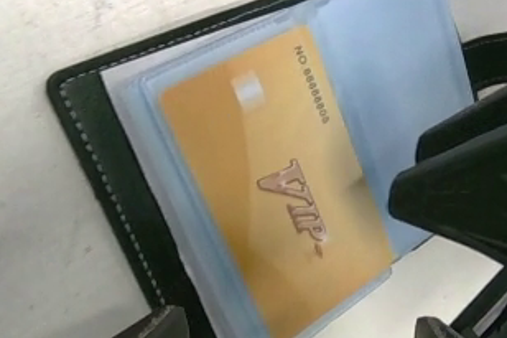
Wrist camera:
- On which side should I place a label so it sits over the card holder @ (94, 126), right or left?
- left
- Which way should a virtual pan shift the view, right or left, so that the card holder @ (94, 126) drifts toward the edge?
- right
